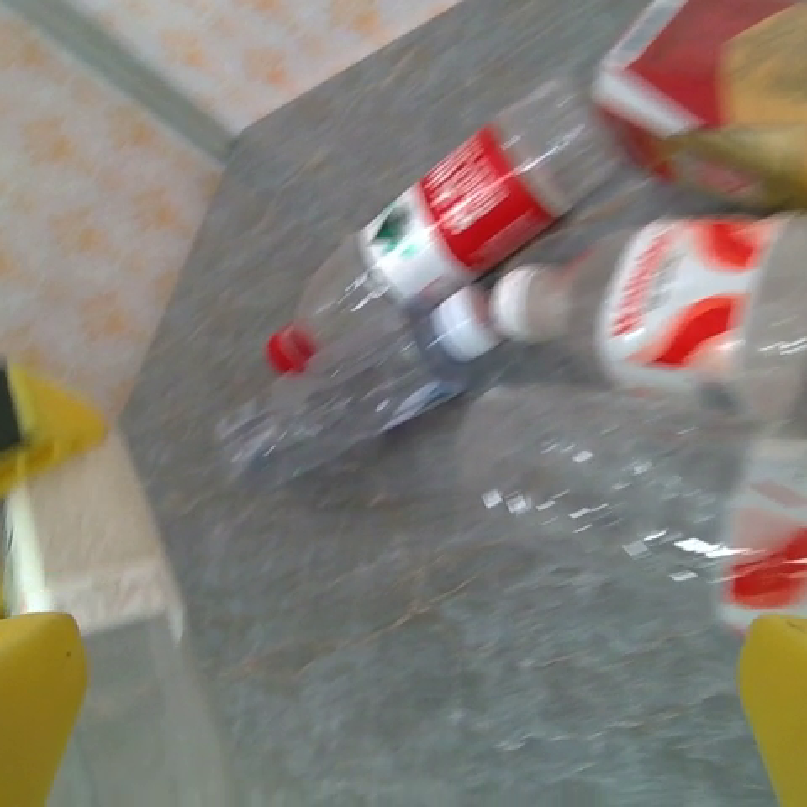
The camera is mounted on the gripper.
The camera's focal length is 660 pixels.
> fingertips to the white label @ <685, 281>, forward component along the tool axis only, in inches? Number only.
5.4
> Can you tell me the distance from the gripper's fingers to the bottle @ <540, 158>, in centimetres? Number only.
26.1
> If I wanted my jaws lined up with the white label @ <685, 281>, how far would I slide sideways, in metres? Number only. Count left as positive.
-0.088
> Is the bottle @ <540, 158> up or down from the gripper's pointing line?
up
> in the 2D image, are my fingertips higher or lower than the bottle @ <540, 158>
lower
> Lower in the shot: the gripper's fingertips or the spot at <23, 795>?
the spot at <23, 795>
